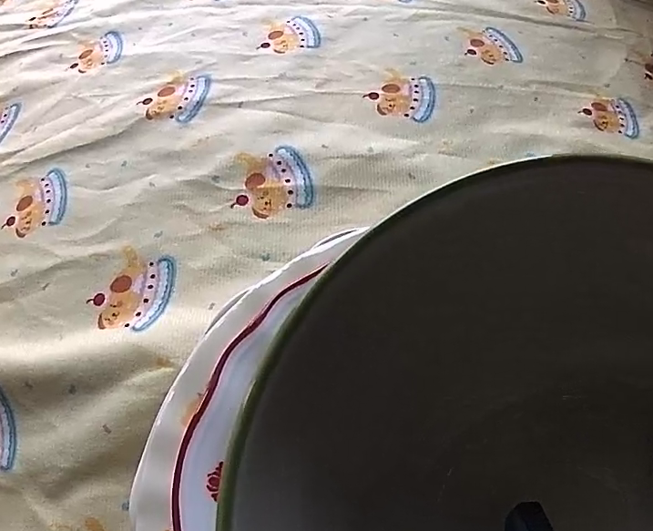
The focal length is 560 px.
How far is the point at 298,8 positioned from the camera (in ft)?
1.07

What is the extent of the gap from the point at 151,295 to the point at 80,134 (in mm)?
113

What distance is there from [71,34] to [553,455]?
0.36m

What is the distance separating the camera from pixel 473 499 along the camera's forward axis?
0.350 feet

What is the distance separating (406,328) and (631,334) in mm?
54

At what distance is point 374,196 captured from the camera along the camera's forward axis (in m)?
0.24

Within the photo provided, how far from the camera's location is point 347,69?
0.29 m

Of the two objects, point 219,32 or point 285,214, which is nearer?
point 285,214

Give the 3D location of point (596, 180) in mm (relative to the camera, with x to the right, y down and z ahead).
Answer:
(48, -17, 93)

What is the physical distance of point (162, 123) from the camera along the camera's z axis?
0.890ft

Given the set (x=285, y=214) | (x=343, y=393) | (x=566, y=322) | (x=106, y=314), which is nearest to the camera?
(x=343, y=393)

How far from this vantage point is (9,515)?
0.17m

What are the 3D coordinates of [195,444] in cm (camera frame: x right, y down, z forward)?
(-3.5, 4.6, 14.0)

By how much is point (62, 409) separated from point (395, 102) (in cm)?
21.0

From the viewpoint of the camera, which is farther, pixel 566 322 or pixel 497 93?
pixel 497 93

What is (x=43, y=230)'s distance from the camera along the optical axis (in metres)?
0.24

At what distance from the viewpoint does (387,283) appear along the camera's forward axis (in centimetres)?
8.9

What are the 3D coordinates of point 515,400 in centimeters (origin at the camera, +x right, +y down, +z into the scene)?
(4.0, 2.8, 11.3)

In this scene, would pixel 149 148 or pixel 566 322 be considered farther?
pixel 149 148

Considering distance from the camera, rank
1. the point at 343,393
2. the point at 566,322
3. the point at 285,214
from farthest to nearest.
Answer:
the point at 285,214 > the point at 566,322 > the point at 343,393

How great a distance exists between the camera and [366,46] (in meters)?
0.30

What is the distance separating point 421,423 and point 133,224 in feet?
0.59

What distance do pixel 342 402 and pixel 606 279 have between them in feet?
0.19
